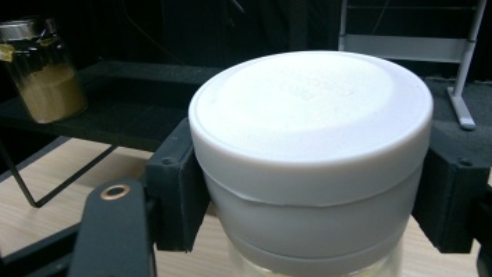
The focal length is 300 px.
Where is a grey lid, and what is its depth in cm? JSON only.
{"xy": [27, 29], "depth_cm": 29.3}
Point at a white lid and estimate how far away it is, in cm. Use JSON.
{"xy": [309, 121], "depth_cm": 6.5}
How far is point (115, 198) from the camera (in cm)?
6.4
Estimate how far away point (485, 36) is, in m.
1.965
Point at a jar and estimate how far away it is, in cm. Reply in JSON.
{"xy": [32, 51], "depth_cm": 29.9}
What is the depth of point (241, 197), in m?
0.064
